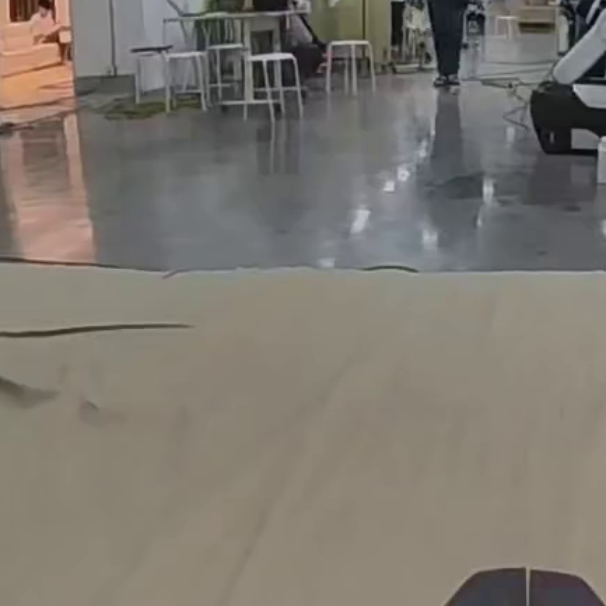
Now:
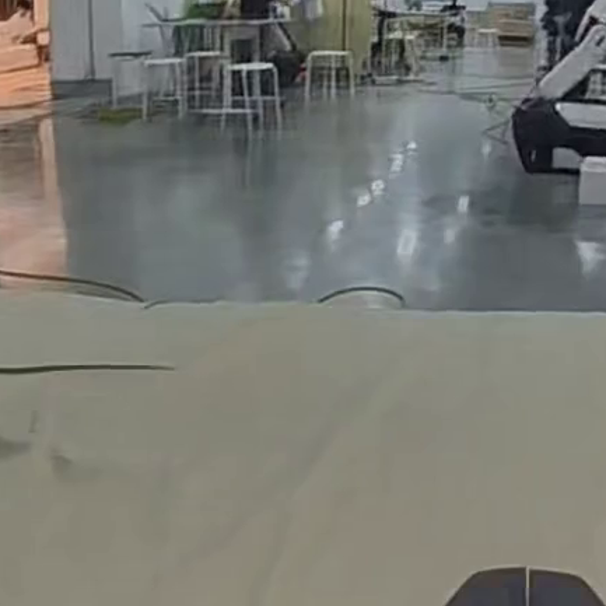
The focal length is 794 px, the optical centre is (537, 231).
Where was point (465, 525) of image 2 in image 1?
[460, 455]
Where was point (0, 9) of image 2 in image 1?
[21, 9]
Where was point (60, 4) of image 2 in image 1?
[81, 3]
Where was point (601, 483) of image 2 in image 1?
[591, 418]
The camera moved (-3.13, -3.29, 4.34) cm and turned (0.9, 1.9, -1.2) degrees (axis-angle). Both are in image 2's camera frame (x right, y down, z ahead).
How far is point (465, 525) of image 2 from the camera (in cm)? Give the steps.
In image 1: (460, 455)
Lens distortion: too large to triangulate
Depth ≈ 56.0 cm
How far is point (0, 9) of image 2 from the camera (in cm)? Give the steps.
In image 1: (21, 9)
Lens distortion: too large to triangulate
Depth ≈ 616.4 cm
